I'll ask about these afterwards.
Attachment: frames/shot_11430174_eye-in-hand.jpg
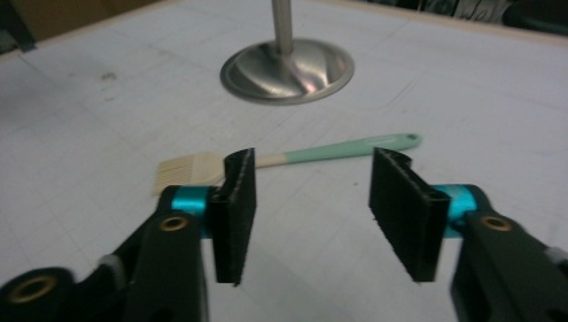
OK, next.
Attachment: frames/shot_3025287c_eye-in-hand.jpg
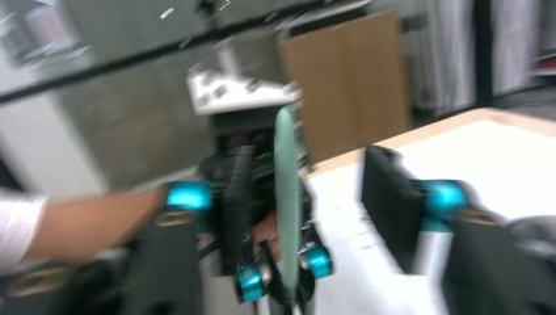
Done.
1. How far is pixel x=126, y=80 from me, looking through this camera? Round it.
194 cm
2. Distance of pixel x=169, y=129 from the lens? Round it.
209 cm
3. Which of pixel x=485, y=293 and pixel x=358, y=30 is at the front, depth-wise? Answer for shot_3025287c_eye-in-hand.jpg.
Pixel x=485, y=293
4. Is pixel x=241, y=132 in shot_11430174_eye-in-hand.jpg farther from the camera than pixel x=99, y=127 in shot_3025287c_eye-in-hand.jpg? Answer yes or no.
No
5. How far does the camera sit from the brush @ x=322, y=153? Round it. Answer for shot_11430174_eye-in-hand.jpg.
22 cm
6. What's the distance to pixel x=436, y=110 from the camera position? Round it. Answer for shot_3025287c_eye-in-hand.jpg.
191 cm
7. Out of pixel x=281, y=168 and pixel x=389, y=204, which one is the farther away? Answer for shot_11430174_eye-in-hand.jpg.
Pixel x=281, y=168
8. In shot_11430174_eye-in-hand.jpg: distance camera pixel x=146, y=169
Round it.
23 cm
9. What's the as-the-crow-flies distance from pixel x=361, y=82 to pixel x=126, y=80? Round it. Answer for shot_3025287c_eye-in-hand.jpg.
155 cm
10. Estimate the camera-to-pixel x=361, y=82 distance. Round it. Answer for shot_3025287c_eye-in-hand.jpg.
169 cm
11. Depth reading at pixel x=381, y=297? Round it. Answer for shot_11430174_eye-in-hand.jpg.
15 cm
